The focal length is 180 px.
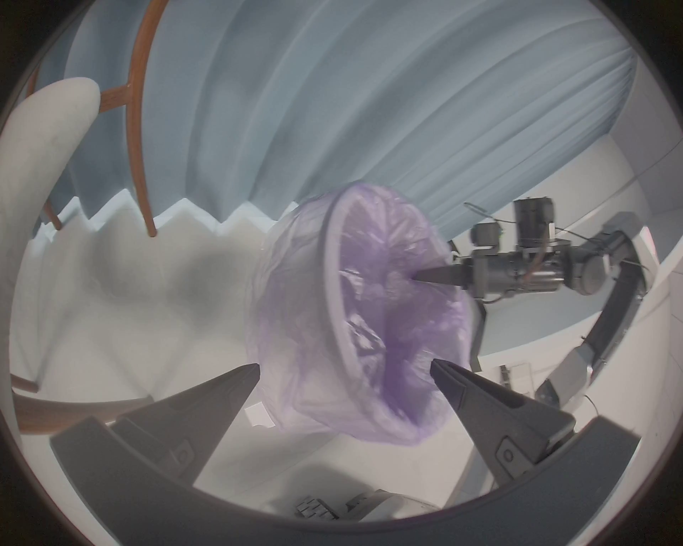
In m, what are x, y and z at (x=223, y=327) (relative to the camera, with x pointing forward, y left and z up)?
(0.406, 0.298, -0.137)

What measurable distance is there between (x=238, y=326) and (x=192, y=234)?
0.30 meters

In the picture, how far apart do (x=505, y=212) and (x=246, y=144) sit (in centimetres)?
248.0

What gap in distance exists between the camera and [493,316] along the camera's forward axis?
65.42 inches

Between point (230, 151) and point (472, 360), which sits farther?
point (472, 360)

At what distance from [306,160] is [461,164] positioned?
2.575ft

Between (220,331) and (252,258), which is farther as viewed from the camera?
(252,258)

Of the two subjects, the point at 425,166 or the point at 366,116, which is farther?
the point at 425,166

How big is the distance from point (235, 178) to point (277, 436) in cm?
64.9

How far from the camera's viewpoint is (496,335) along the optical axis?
1268 mm

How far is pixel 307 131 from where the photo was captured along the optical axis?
0.38 m

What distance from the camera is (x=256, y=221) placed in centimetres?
60.1

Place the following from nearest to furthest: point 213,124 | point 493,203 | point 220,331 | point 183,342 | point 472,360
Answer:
point 213,124, point 183,342, point 220,331, point 472,360, point 493,203

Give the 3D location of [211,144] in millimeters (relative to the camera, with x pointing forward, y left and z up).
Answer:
(305, 292, 291)

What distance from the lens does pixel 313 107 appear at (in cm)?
33.0

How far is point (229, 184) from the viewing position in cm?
37.9

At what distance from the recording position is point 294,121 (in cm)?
36.2

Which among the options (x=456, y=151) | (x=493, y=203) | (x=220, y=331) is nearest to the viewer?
(x=220, y=331)

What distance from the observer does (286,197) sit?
1.758 feet

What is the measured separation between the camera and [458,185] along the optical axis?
905 millimetres

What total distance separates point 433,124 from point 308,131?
459 mm

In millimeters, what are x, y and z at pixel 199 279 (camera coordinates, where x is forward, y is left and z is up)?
(412, 376, -17)

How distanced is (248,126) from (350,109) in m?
0.22
